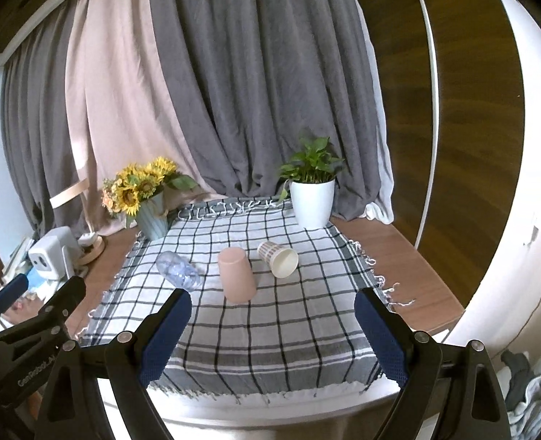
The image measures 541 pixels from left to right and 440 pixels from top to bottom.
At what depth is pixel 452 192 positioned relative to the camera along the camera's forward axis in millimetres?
384

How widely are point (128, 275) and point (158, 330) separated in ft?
2.053

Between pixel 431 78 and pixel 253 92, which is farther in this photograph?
pixel 253 92

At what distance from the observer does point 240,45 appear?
0.566 meters

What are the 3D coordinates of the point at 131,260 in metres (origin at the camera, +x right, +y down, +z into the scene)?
(-0.460, 0.128, 0.623)

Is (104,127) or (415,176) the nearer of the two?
(415,176)

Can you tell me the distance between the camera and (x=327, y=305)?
424 mm

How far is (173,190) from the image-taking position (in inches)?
31.11

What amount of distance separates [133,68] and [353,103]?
0.757m

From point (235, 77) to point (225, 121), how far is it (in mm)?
161

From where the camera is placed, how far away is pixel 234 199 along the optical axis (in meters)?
0.854

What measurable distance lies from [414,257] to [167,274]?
65.3 cm

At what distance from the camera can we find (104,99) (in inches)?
22.20

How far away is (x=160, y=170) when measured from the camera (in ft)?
2.171

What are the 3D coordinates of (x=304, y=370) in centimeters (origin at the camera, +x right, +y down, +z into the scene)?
(5.8, 25.5, 31.2)

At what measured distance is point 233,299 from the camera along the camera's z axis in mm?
457

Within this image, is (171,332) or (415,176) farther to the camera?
(415,176)
